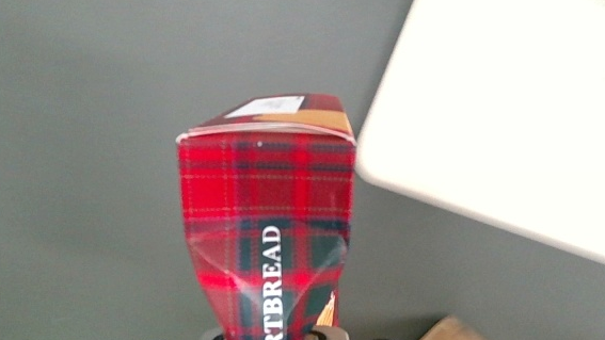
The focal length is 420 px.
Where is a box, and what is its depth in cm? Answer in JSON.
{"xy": [268, 229], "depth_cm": 9.1}
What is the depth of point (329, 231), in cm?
9.5
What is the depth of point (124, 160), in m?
0.470
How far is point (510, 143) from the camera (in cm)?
45.0
